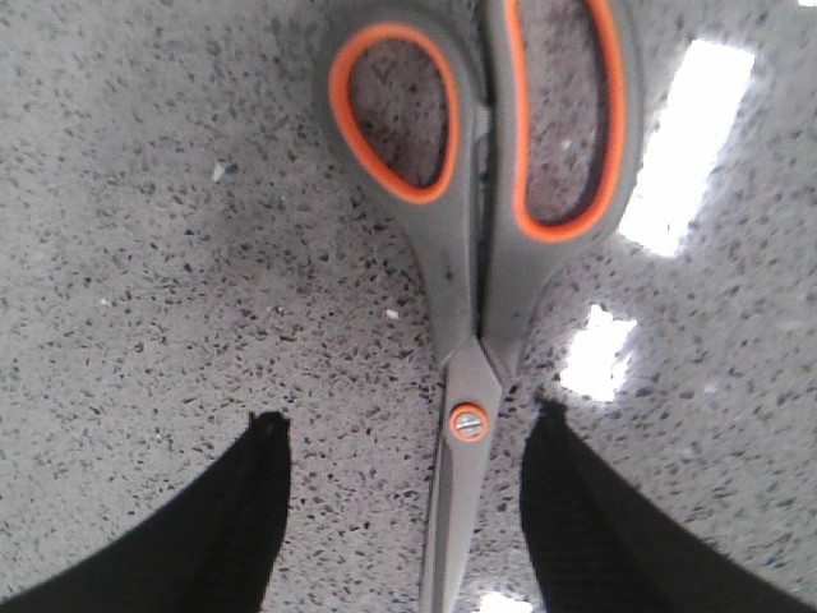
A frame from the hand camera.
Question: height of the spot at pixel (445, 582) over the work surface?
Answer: ~0.0 centimetres

